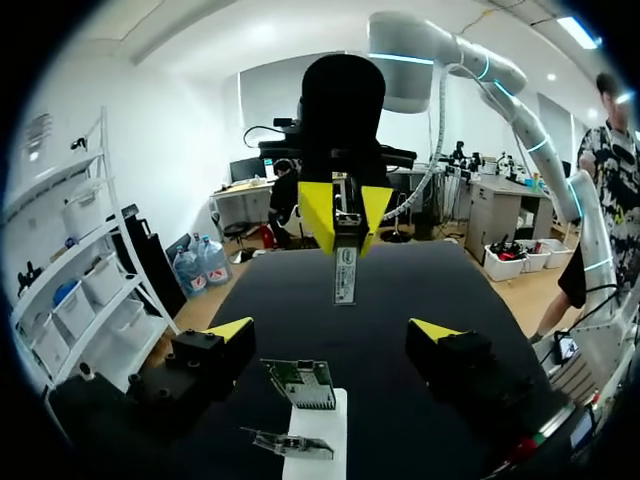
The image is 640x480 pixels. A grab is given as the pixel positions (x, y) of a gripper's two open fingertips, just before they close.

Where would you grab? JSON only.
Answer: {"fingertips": [[261, 376], [337, 377]]}

